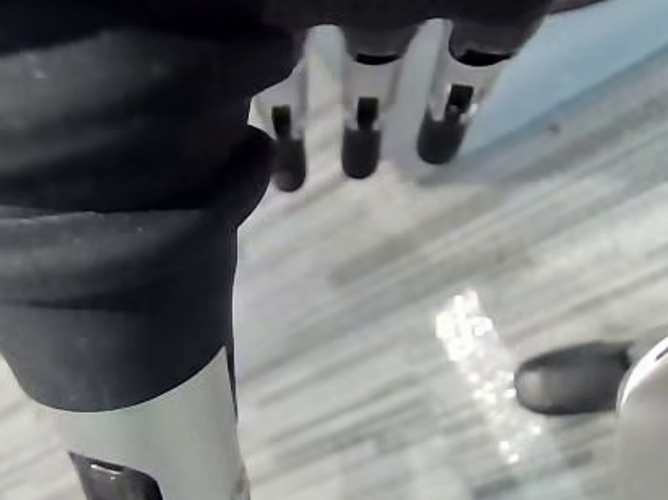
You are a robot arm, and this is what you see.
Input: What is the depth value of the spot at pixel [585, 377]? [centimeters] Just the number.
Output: 51.8
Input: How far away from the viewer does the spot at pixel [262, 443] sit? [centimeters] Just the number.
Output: 66.6
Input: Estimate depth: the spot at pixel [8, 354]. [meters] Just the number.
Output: 0.059
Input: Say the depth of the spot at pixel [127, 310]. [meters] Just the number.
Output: 0.057
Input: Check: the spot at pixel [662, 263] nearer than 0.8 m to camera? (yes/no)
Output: Yes
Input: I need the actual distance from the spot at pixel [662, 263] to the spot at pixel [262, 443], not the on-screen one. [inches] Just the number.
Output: 20.3
